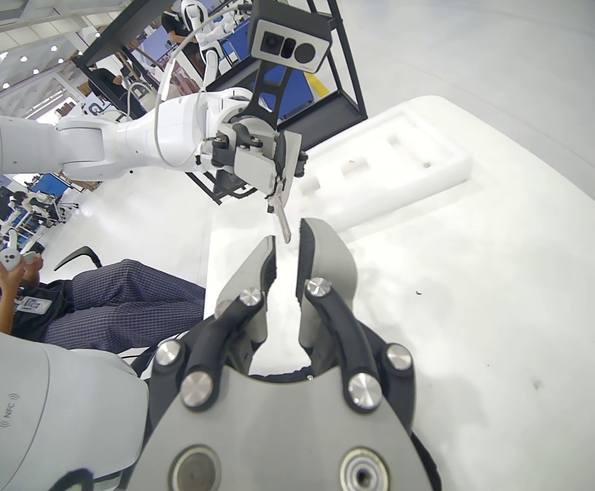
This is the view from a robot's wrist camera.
- What's the distance between the spot at pixel (390, 306) and the white foam tray at pixel (409, 153)?
A) 12 cm
B) 25 cm
C) 53 cm
D) 112 cm
- B) 25 cm
- Compare the depth of the spot at pixel (234, 325) and the white foam tray at pixel (409, 153). Which is farther?
A) the white foam tray at pixel (409, 153)
B) the spot at pixel (234, 325)
- A) the white foam tray at pixel (409, 153)
- Which object lies further away from the lens, the spot at pixel (144, 214) or the spot at pixel (149, 238)?
A) the spot at pixel (144, 214)
B) the spot at pixel (149, 238)
- A) the spot at pixel (144, 214)
- The spot at pixel (234, 325) is how far from the spot at pixel (423, 276)?
A) 14 cm
B) 29 cm
- B) 29 cm
- Who's closer to the camera, the spot at pixel (522, 272) or the spot at pixel (182, 250)?
A) the spot at pixel (182, 250)
B) the spot at pixel (522, 272)
- B) the spot at pixel (522, 272)
